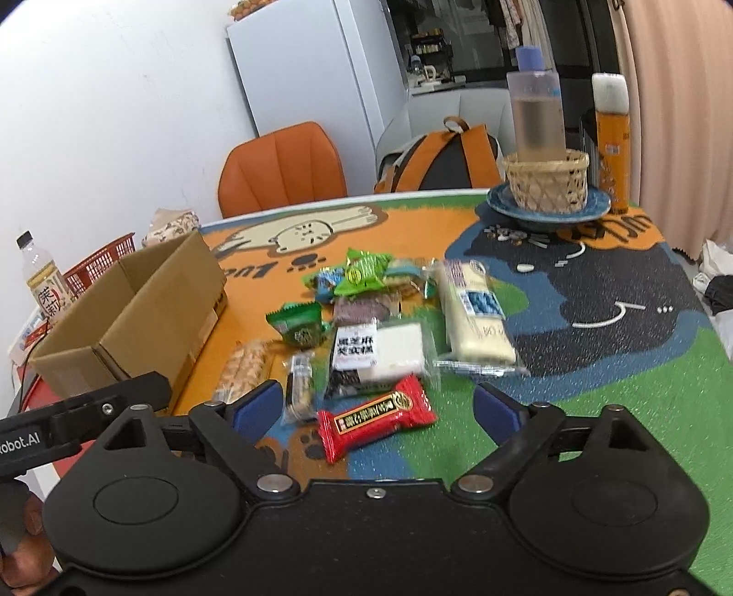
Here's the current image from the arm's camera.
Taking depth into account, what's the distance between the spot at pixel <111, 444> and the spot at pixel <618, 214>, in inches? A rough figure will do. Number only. 20
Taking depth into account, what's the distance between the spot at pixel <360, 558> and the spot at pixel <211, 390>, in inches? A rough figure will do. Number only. 11
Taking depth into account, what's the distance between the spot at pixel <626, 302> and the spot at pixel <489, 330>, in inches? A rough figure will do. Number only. 6
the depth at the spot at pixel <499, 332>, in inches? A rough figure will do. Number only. 9
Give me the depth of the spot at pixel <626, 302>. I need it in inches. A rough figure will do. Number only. 9
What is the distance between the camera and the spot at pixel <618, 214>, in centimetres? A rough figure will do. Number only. 36
